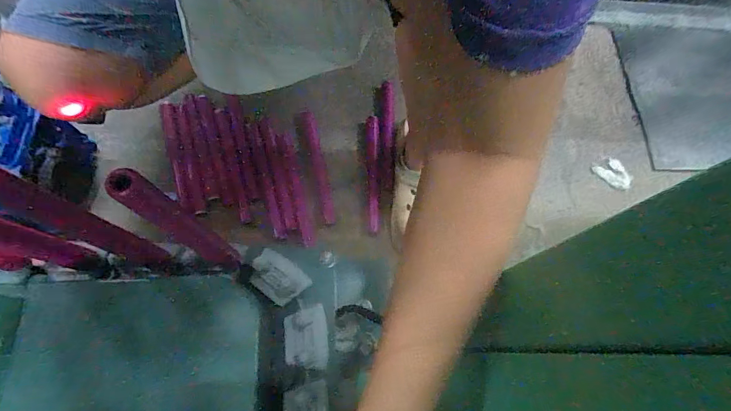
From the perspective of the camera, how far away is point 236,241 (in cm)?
57.6

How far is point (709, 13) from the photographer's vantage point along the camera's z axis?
2.447ft

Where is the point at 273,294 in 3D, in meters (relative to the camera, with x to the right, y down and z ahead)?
(-0.093, 0.090, 0.389)

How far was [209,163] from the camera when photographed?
0.617 m

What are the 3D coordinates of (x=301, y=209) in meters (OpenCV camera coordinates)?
(-0.101, 0.007, 0.605)

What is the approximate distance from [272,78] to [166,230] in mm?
273

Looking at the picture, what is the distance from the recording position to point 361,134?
25.91 inches

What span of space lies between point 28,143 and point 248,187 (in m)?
0.274

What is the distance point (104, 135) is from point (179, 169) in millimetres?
130

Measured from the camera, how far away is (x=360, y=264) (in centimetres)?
57.3

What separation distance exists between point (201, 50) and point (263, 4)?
9.2 centimetres

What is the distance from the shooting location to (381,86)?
670 millimetres

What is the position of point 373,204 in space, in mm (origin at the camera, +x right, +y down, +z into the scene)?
(12, -1, 618)

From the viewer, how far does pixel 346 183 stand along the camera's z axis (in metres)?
0.634

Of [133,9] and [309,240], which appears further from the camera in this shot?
[309,240]

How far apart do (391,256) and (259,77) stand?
311mm

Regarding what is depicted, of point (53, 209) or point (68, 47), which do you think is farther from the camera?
point (53, 209)

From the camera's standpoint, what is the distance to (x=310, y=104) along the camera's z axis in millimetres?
660

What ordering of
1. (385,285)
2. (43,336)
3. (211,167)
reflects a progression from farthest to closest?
(211,167)
(385,285)
(43,336)

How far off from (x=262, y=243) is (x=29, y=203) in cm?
28.6

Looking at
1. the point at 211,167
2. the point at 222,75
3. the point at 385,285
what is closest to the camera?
the point at 222,75

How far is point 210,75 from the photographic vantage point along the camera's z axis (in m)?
0.474

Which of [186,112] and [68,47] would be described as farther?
[186,112]
